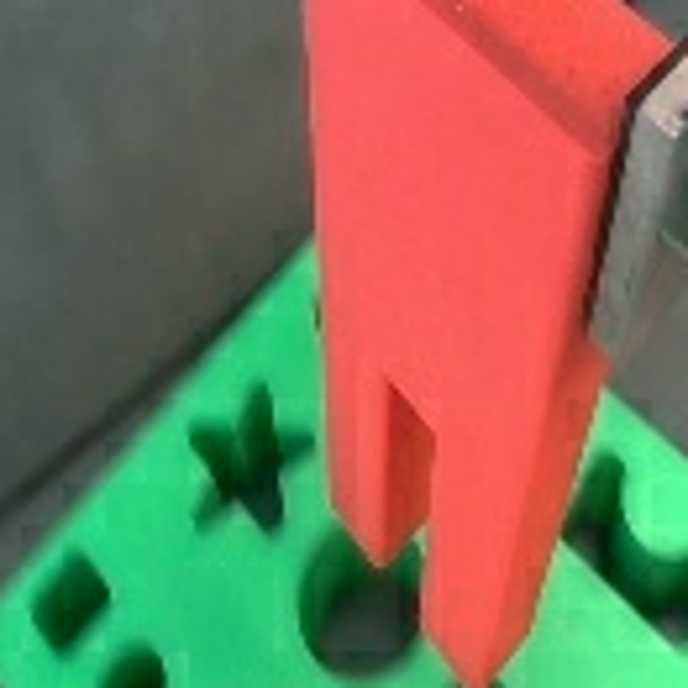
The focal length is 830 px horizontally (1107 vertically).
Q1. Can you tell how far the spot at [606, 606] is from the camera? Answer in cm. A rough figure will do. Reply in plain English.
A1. The distance between the lens and the spot at [606, 606] is 31 cm.

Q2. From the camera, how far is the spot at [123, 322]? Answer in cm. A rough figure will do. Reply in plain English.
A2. The spot at [123, 322] lies at roughly 43 cm from the camera.

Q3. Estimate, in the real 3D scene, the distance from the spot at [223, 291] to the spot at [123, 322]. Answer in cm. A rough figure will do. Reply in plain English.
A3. Taking depth into account, the spot at [223, 291] and the spot at [123, 322] are 5 cm apart.

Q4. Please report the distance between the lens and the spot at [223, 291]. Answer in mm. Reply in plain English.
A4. Measured from the camera, the spot at [223, 291] is 445 mm away.

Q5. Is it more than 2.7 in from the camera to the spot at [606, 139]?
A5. Yes.

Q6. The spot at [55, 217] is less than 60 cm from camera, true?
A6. Yes.

